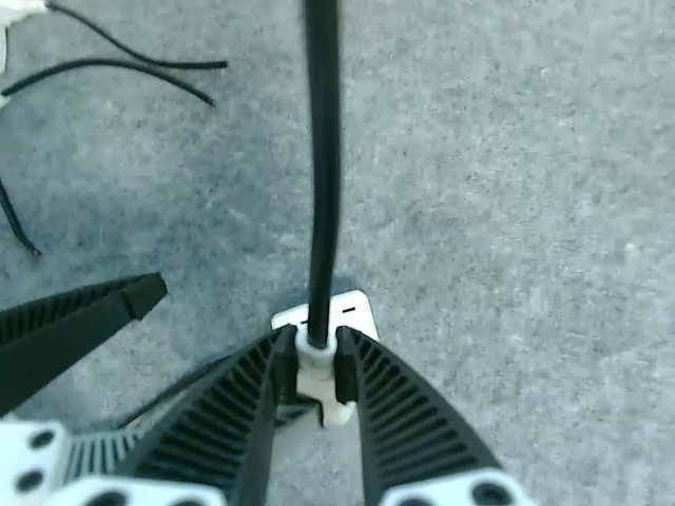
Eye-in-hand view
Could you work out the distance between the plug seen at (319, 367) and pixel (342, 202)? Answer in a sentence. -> It's about 14.1 centimeters.
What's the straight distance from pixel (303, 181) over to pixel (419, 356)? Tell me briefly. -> Looks like 11.4 centimeters.
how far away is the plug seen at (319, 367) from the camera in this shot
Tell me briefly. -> Roughly 13.1 centimeters from the viewpoint.
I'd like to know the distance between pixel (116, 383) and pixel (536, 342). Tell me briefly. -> Just about 22.2 centimeters.
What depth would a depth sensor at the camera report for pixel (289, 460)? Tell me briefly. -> Roughly 23.9 centimeters.
